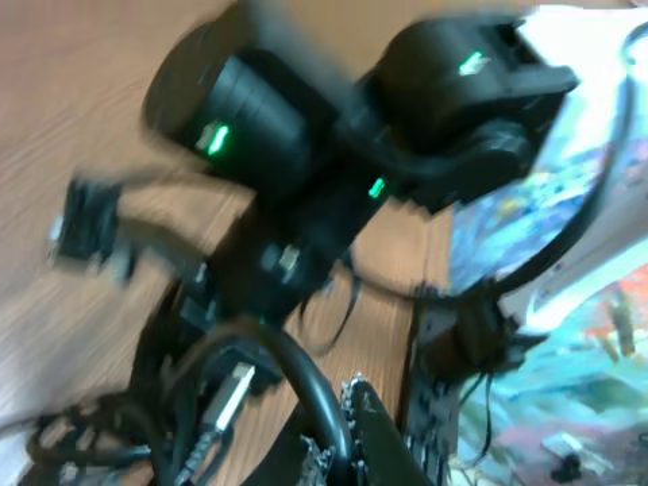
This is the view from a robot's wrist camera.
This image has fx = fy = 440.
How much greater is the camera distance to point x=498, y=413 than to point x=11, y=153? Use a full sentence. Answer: Relative to point x=11, y=153, point x=498, y=413 is further back by 101.4cm.
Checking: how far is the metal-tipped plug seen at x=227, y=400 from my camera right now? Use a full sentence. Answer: The picture puts the metal-tipped plug seen at x=227, y=400 at a depth of 22.5cm.
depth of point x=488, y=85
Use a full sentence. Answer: Point x=488, y=85 sits 17.1cm from the camera.
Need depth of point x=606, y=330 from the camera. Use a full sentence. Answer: The distance between the lens and point x=606, y=330 is 114.8cm.
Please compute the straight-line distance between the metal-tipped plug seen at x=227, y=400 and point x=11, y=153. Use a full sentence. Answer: The estimated distance from point x=11, y=153 to the metal-tipped plug seen at x=227, y=400 is 36.9cm.
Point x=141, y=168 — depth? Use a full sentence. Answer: The distance between the camera and point x=141, y=168 comes out to 51.1cm.
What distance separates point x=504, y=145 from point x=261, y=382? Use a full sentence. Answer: The straight-line distance between point x=504, y=145 and point x=261, y=382 is 16.1cm.
